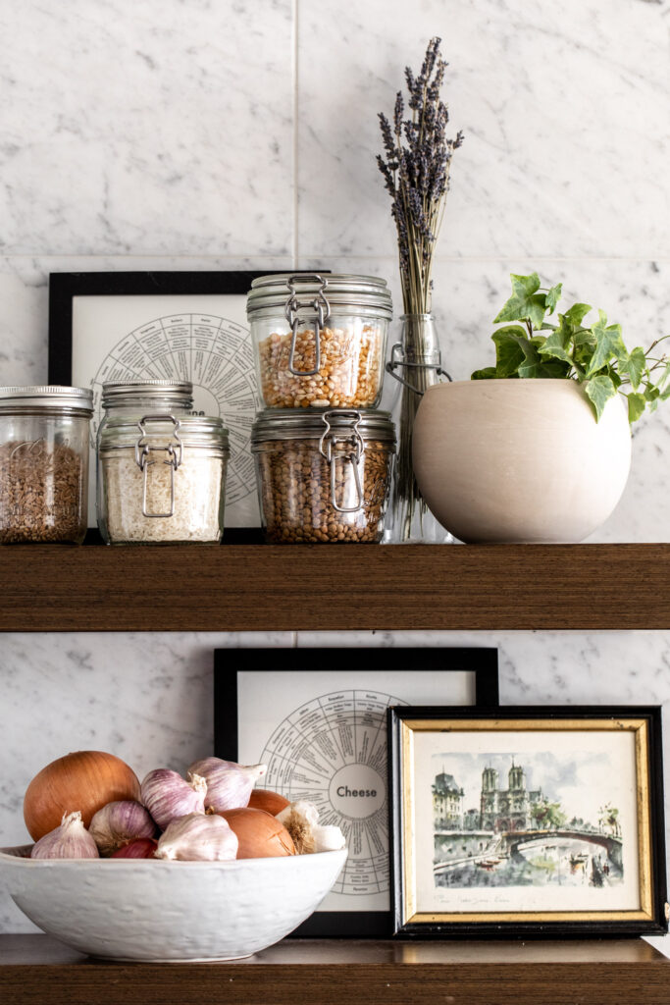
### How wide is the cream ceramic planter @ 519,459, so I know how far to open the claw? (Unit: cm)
15.5 cm

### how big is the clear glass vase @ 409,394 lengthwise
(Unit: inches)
7.0 in

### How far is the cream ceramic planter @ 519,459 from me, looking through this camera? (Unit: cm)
113.2 cm

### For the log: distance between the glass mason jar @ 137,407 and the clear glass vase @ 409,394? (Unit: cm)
20.9 cm

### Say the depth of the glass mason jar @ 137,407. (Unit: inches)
46.7 in

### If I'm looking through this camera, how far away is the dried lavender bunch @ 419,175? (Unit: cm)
123.2 cm

